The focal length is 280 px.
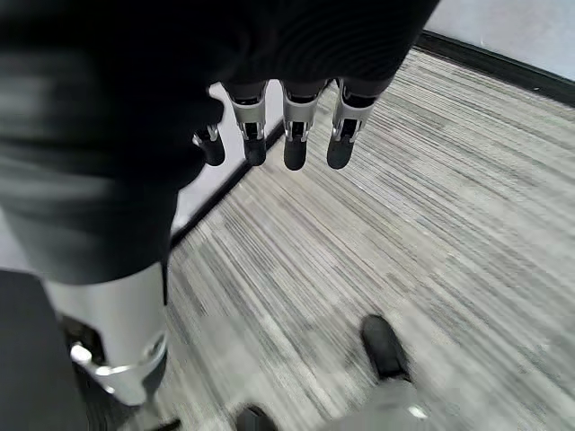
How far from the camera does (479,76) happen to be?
644mm

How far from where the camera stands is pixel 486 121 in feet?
1.99

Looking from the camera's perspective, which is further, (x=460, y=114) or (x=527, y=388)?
(x=460, y=114)

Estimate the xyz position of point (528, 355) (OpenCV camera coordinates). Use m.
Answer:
(0.423, 0.209, 0.467)

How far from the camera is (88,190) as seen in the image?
0.183 ft

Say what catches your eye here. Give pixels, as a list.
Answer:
- dark skirting (504,63)

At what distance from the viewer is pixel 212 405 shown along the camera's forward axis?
64.1 cm

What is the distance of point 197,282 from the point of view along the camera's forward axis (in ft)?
2.49

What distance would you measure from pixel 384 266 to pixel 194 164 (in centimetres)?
58.8

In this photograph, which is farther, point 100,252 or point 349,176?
point 349,176

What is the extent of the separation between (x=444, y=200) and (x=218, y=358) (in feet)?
2.00

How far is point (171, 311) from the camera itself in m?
0.76

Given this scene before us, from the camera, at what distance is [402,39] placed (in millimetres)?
71

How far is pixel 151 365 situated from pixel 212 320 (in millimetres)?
662

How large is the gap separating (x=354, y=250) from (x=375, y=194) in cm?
14.2

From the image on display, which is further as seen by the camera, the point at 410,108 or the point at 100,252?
the point at 410,108

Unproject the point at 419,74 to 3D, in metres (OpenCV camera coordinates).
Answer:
(0.365, -0.392, 0.714)

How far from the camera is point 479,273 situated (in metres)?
0.53
